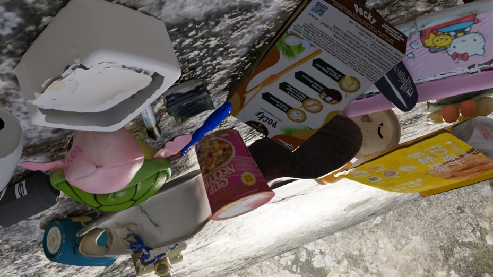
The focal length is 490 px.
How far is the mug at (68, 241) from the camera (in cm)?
78.1
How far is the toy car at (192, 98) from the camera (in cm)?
52.7
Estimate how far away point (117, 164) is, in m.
0.516
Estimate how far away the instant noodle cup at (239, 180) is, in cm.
69.7
